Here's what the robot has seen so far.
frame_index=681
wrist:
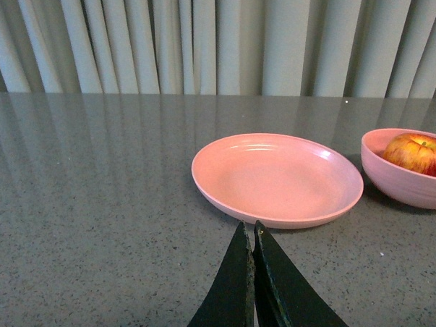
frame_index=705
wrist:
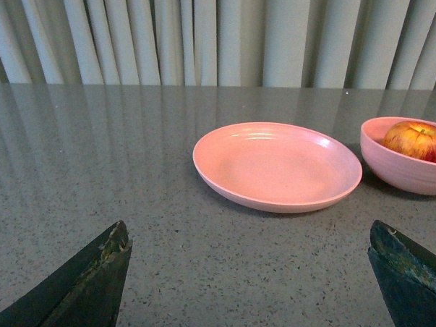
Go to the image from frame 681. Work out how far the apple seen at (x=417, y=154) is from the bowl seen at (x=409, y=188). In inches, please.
1.9

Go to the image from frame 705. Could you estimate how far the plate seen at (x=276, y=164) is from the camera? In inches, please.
14.4

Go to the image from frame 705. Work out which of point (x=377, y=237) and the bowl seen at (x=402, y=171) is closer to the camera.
point (x=377, y=237)

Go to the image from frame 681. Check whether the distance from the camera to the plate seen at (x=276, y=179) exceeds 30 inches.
No

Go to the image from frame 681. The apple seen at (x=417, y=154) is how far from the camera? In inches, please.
12.0

